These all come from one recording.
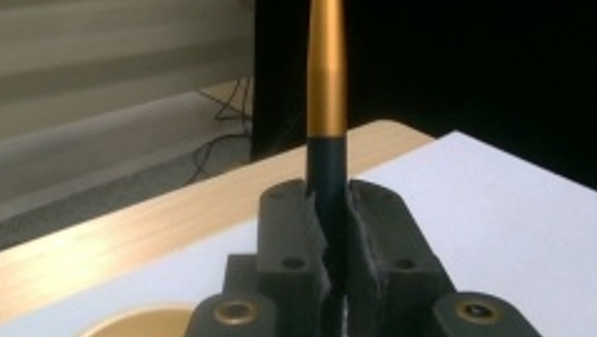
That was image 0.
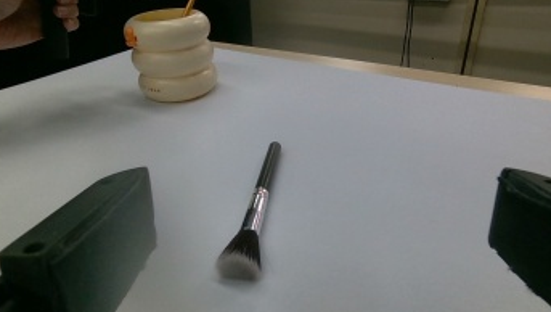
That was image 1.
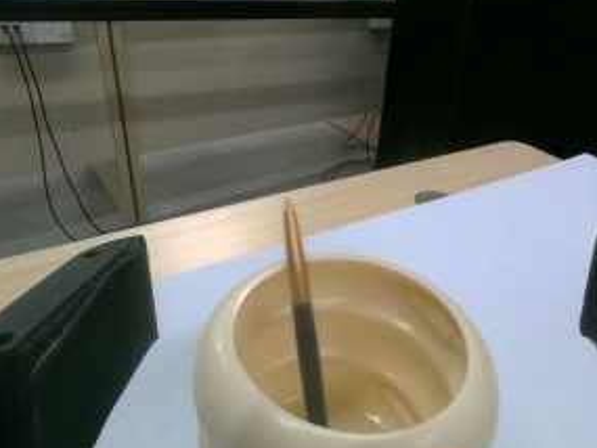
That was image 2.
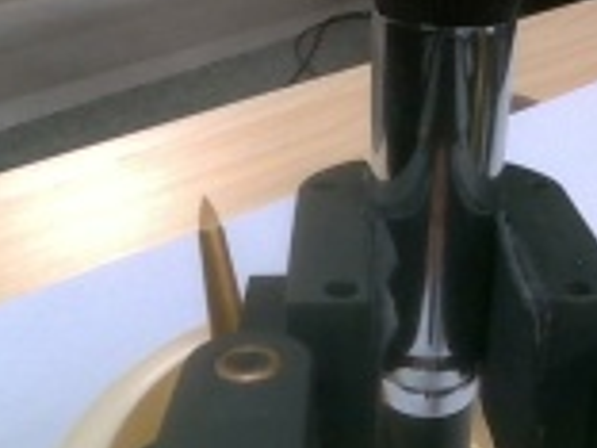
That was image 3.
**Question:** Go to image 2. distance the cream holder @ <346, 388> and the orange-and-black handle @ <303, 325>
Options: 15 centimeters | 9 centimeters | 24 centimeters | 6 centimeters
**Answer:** 6 centimeters

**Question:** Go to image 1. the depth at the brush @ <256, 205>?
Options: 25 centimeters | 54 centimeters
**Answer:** 25 centimeters

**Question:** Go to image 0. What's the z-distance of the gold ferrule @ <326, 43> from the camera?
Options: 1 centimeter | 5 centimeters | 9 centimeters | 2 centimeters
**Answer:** 9 centimeters

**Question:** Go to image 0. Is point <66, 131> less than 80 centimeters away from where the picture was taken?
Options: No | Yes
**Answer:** No

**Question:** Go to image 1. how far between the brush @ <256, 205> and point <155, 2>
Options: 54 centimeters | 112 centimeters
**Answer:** 112 centimeters

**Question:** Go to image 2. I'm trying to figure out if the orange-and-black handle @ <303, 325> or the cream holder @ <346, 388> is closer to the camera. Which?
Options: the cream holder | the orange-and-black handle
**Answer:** the orange-and-black handle

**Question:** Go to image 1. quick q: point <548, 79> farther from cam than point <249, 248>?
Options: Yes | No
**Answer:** Yes

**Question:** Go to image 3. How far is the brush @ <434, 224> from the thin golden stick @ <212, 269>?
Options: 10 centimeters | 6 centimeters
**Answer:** 6 centimeters

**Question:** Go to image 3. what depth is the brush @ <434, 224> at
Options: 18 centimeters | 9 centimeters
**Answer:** 9 centimeters

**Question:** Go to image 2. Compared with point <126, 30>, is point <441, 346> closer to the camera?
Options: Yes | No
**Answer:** Yes

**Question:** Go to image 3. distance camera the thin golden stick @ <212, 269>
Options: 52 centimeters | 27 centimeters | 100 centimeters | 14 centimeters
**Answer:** 14 centimeters

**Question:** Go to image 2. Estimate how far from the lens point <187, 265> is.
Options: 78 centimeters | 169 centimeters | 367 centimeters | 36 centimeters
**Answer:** 36 centimeters

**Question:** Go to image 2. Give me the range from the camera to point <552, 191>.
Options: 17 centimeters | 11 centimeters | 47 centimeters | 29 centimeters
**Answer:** 47 centimeters

